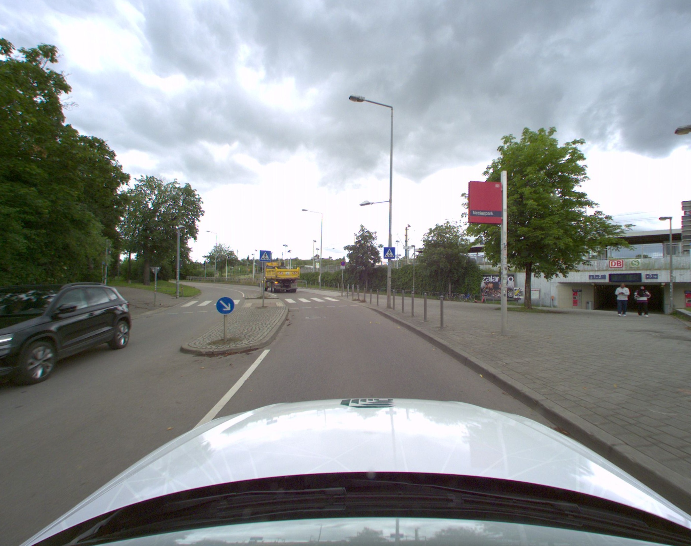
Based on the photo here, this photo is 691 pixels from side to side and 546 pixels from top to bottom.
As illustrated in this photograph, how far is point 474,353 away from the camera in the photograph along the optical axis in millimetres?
5772

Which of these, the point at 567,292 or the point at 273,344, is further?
the point at 567,292

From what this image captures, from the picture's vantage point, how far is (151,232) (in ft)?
137

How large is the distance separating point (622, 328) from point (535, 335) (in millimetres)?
4365

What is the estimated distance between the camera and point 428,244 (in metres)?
36.3

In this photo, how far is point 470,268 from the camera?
35.9 m

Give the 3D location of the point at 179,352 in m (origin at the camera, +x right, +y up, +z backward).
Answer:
(-3.58, -1.71, -7.21)

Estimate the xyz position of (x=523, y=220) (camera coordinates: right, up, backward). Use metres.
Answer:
(9.84, 2.85, -17.24)

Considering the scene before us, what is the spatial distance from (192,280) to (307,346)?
74.0 metres

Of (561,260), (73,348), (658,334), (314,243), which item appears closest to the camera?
(73,348)

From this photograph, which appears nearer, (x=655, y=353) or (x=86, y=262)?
(x=655, y=353)

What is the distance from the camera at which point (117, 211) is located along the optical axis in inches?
769

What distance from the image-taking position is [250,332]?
8.73m

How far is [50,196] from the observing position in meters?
10.8

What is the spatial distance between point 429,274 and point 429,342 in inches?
1301

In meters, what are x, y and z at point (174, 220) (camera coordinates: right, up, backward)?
(-20.81, 6.34, -40.87)

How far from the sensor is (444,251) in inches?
1330

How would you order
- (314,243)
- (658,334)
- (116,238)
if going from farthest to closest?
(314,243), (116,238), (658,334)

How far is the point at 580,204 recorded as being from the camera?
63.0 feet

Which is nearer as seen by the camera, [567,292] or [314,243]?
[567,292]

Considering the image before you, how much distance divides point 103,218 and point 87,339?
15.9 metres

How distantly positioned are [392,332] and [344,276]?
41.3m

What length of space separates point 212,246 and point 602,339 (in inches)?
3086
